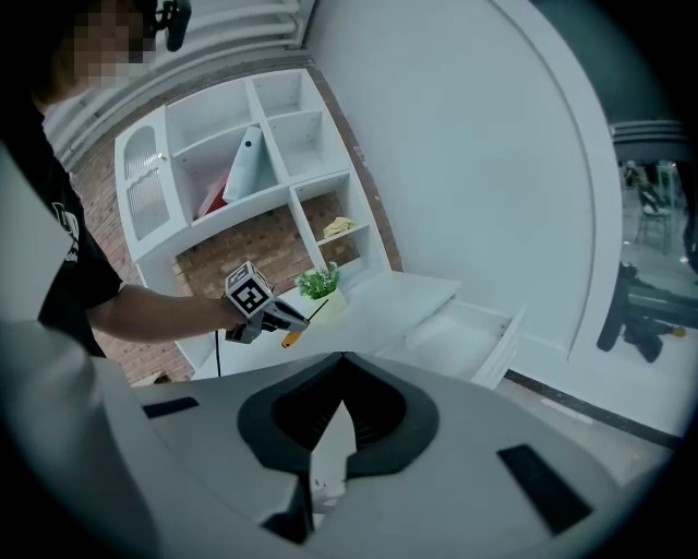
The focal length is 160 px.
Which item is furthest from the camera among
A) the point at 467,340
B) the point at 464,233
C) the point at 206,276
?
the point at 206,276

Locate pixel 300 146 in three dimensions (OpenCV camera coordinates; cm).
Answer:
(-24.5, -68.5, 75.6)

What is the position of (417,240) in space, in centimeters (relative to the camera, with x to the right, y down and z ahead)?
(42.8, -18.9, 92.7)

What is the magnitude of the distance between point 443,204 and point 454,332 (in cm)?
56.0

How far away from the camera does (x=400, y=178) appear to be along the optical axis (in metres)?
0.808

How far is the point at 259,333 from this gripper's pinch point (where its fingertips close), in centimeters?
29.5

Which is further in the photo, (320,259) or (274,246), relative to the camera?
(274,246)

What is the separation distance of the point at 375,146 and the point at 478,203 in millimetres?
668

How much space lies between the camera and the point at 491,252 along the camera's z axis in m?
0.548

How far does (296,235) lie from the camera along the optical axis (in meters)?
0.877

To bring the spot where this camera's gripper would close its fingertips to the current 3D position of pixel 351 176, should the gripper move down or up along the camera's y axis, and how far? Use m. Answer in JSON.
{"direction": "up", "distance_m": 0.466}

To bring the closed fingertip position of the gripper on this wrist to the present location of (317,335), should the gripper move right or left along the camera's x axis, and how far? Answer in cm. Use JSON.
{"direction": "left", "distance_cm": 7.8}

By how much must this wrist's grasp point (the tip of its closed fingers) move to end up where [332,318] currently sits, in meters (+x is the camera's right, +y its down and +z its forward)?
(-0.039, 0.105, 0.447)

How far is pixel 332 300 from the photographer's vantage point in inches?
21.91

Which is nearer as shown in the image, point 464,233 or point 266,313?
point 266,313

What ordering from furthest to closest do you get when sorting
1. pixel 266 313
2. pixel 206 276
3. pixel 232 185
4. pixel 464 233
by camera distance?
pixel 206 276 > pixel 464 233 > pixel 232 185 > pixel 266 313

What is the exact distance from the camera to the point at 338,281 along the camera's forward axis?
62.3cm

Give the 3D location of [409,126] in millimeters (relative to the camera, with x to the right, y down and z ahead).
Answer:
(296, -674, 582)

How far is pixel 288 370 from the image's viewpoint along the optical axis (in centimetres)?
8.0

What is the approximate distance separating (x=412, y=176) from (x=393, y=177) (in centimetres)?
15.0

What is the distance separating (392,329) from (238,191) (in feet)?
2.205

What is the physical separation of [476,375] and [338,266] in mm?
844

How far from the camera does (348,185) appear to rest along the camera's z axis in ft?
2.291

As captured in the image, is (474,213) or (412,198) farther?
(412,198)

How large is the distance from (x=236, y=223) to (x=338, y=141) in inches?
23.73

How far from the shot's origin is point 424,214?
789 mm

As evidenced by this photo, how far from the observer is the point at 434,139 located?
20.74 inches
